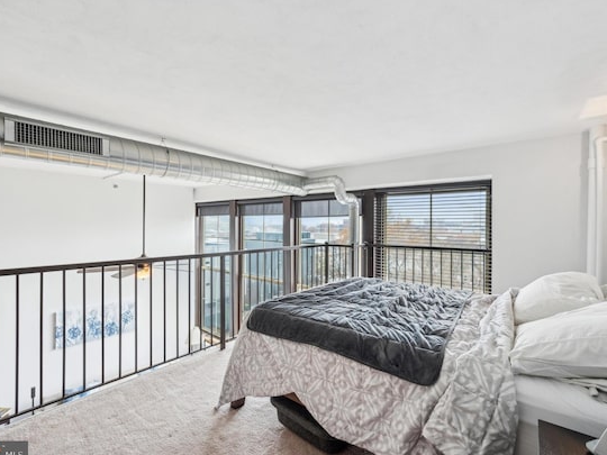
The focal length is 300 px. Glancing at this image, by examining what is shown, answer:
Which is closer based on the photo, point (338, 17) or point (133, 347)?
point (338, 17)

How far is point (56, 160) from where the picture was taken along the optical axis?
7.55 feet

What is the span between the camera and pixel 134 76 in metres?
1.79

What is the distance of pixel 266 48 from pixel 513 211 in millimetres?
2925

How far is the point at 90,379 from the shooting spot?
453cm

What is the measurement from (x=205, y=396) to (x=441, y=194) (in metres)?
3.31

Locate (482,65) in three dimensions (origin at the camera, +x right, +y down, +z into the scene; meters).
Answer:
(0.96, -0.87, 1.61)

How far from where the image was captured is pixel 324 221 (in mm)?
4884

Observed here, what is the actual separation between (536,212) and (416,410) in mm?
2696

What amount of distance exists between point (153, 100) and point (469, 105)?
222 cm

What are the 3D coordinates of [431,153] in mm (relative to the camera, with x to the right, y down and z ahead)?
(1506, -873, 3552)

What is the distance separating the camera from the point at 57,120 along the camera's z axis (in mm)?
2471

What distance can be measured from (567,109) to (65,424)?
3.89 m

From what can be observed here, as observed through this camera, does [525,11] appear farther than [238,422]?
No

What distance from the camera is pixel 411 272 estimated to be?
13.0 ft

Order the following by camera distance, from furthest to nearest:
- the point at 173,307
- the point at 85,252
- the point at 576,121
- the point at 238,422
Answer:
the point at 173,307
the point at 85,252
the point at 576,121
the point at 238,422

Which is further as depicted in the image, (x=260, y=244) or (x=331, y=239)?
(x=260, y=244)

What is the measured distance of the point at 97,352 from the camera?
463 centimetres

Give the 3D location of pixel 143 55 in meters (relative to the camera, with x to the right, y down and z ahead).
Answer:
(-0.81, -0.87, 1.56)

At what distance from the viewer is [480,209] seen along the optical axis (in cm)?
349

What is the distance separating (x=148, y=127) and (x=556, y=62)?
292 cm

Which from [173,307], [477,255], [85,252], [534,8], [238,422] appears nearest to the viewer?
[534,8]

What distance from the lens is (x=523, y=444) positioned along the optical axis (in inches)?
42.5
